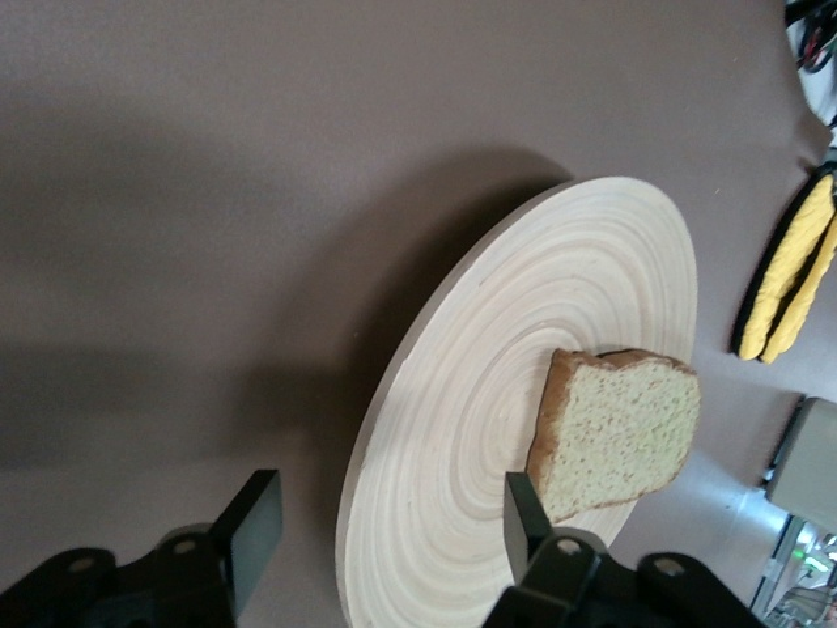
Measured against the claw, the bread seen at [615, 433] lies right.
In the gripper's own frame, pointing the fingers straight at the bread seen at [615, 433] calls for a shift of 0.140 metres to the right and 0.030 metres down.
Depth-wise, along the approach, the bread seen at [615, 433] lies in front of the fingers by 0.176 metres.
